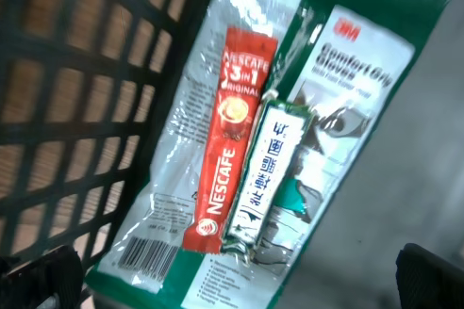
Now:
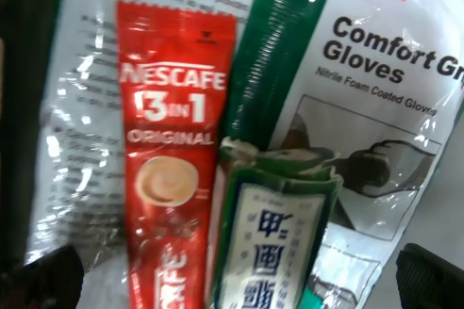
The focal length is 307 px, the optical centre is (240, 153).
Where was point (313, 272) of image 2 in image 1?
[299, 177]
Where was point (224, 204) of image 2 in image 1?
[260, 116]
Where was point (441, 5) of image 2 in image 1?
[375, 45]
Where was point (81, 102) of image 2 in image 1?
[201, 68]
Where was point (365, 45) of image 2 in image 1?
[337, 58]
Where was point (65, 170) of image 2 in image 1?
[187, 97]
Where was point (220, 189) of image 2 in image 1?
[258, 113]
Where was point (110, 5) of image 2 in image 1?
[224, 27]
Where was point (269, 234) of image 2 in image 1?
[277, 134]
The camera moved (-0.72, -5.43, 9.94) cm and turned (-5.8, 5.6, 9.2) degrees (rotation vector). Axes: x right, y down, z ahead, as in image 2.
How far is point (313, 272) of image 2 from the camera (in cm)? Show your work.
Match in image 1: (299, 177)
Lens distortion: small
Corrected for the turn = (299, 177) rotated by (5.8, -5.6, -9.2) degrees = (269, 139)
Disparity in y = 139 - 272 = -133 px
Pixels from centre = 139 - 153 = -14 px
Depth = (focal length × move down - pixels from centre × move ahead) / disparity = (307 × (-5.43) - (-14) × 9.94) / (-133) = (-1667.01 - (-139.16)) / (-133) = -1527.85 / (-133) = 11.5 cm
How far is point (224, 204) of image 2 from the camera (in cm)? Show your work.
Match in image 1: (260, 116)
Lens distortion: small
Corrected for the turn = (260, 116) rotated by (5.8, -5.6, -9.2) degrees = (221, 84)
Disparity in y = 84 - 204 = -120 px
Pixels from centre = 84 - 153 = -69 px
Depth = (focal length × move down - pixels from centre × move ahead) / disparity = (307 × (-5.43) - (-69) × 9.94) / (-120) = (-1667.01 - (-685.86)) / (-120) = -981.15 / (-120) = 8.2 cm
